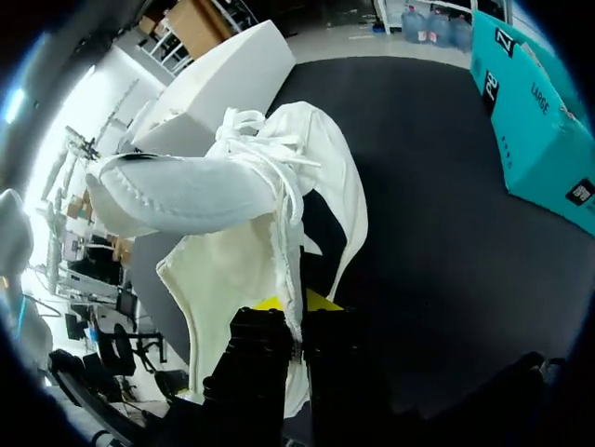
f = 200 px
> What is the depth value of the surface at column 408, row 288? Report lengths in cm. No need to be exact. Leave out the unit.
17
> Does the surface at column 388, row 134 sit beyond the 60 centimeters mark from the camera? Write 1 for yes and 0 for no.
0
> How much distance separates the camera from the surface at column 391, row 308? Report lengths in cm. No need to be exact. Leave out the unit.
17
